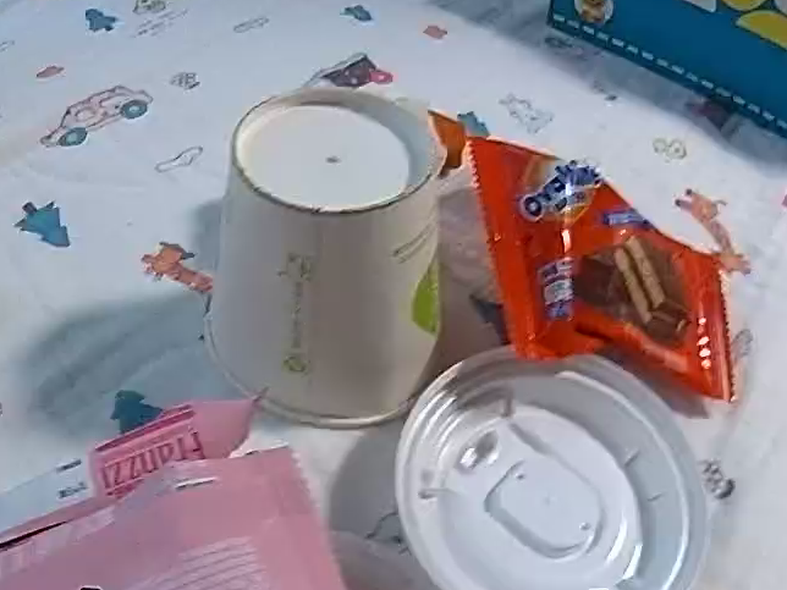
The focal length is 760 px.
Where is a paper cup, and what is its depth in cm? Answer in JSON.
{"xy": [323, 320], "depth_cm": 19.8}
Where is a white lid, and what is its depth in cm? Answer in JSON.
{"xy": [546, 485], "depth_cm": 21.9}
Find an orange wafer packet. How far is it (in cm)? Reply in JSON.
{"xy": [587, 276], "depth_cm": 23.2}
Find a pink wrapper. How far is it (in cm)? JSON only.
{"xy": [220, 574], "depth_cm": 16.6}
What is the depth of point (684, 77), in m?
0.35
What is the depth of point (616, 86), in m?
0.35
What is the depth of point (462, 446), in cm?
22.8
